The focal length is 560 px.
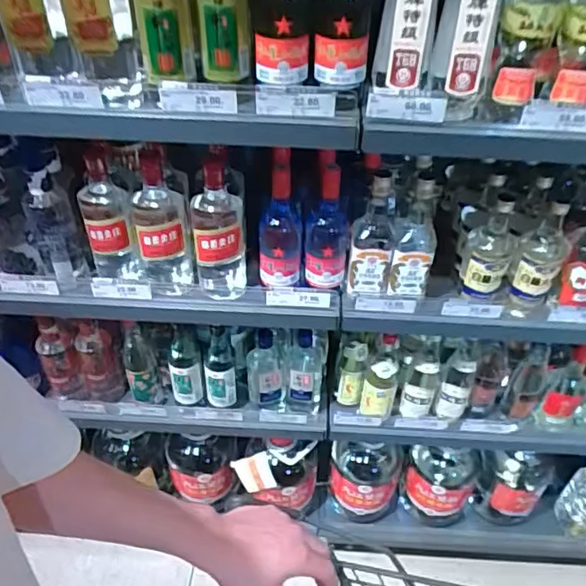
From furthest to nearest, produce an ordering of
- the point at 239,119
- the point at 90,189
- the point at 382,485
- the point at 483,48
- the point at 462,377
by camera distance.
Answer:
1. the point at 382,485
2. the point at 462,377
3. the point at 90,189
4. the point at 239,119
5. the point at 483,48

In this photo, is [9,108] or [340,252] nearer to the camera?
[9,108]

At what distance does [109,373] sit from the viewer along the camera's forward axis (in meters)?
1.15

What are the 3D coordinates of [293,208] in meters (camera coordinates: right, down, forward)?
(0.001, -0.135, 0.903)

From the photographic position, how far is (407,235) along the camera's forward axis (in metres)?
0.87

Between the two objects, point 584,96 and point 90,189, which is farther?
point 90,189

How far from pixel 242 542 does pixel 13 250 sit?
640mm

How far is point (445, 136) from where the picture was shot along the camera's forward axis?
2.447 ft

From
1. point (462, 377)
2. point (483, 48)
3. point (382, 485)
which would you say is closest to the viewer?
point (483, 48)

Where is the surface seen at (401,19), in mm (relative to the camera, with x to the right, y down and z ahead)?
(133, -335, 690)

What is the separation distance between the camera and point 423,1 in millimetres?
663

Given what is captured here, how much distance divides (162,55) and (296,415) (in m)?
0.74

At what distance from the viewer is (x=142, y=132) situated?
2.440 ft

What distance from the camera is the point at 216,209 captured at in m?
0.87

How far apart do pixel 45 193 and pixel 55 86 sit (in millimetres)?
218

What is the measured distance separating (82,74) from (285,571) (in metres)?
0.65

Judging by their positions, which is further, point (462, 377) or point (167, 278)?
point (462, 377)

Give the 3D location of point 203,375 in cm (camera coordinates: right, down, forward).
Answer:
(-18.0, 16.6, 113.1)

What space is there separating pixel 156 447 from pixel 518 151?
99.9cm

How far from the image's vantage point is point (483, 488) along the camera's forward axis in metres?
1.37

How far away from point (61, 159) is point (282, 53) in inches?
17.06

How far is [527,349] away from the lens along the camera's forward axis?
1.11m

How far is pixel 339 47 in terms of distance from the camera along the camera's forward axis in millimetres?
708
